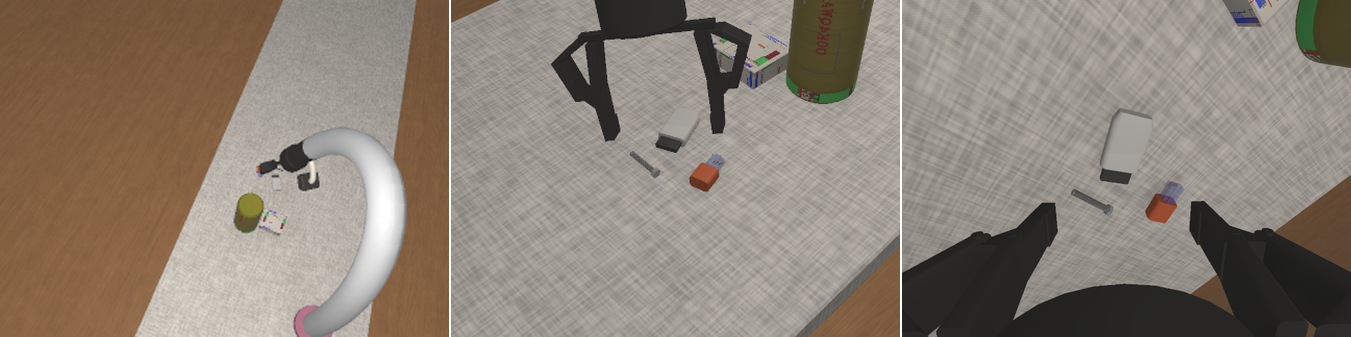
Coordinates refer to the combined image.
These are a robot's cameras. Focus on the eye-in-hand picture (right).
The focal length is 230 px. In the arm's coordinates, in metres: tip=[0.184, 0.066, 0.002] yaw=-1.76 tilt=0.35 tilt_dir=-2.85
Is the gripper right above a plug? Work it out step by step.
Plug: at (1164, 203)
Where the gripper would land: (1116, 185)
Error right in the picture ~ 0.035 m
Error up in the picture ~ -0.014 m
Picture right, in the arm's axes = (cos(yaw), sin(yaw)) = (cos(-1.76), sin(-1.76)) = (-0.188, -0.982)
Picture up, in the arm's axes = (-sin(yaw), cos(yaw)) = (0.982, -0.188)
Move = error right * picture right + error up * picture up = 0.035 * (-0.188, -0.982) + (-0.014) * (0.982, -0.188) = (-0.020, -0.032) m
Target = tip + move = (0.184, 0.066) + (-0.020, -0.032) = (0.164, 0.034) m
Distance to move = sqrt((-0.020)**2 + (-0.032)**2) = 0.038 m
Lined up (within 0.02 m)? 0.038 >= 0.02, so no
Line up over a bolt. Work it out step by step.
Bolt: at (1093, 201)
Where the gripper would land: (1116, 185)
Error right in the picture ~ -0.018 m
Error up in the picture ~ -0.008 m
Picture right, in the arm's axes = (cos(yaw), sin(yaw)) = (cos(-1.76), sin(-1.76)) = (-0.188, -0.982)
Picture up, in the arm's axes = (-sin(yaw), cos(yaw)) = (0.982, -0.188)
Move = error right * picture right + error up * picture up = -0.018 * (-0.188, -0.982) + (-0.008) * (0.982, -0.188) = (-0.004, 0.019) m
Target = tip + move = (0.184, 0.066) + (-0.004, 0.019) = (0.180, 0.085) m
Distance to move = sqrt((-0.004)**2 + 0.019**2) = 0.019 m
Lined up before the move (within 0.02 m)? 0.019 < 0.02, so yes
